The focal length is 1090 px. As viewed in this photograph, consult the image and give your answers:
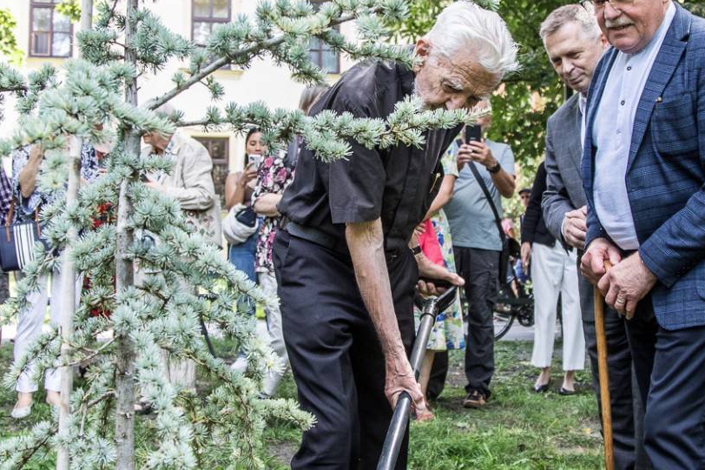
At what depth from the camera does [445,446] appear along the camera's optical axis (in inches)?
260

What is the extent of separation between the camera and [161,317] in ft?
6.46

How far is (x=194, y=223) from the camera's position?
2.17m

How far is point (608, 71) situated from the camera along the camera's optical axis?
3.79 m

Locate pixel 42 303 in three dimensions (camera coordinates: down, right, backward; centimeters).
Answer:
(48, -219, -776)

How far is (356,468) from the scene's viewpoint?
3.86 metres

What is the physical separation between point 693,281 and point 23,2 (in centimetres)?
3293

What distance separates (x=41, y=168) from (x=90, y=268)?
20 centimetres

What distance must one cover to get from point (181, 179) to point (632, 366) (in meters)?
3.99

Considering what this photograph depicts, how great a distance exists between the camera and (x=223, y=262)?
206 centimetres

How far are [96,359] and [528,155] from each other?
1052 cm

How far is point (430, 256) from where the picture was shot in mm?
7045

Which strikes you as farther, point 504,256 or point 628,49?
point 504,256

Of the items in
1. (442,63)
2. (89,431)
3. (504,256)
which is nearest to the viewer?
(89,431)

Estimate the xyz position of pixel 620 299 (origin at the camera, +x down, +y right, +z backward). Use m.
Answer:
(0.21, 0.87, -3.52)

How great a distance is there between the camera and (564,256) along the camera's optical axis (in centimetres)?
930

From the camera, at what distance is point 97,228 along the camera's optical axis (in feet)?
6.84

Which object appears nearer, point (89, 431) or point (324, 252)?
point (89, 431)

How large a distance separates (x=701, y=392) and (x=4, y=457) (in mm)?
2105

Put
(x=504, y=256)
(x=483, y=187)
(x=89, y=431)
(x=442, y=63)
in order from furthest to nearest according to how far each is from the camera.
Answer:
(x=504, y=256)
(x=483, y=187)
(x=442, y=63)
(x=89, y=431)

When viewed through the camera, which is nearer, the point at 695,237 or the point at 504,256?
the point at 695,237

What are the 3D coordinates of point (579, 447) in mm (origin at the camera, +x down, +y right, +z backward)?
(1309, 1403, -6742)

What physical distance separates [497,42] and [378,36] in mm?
1407
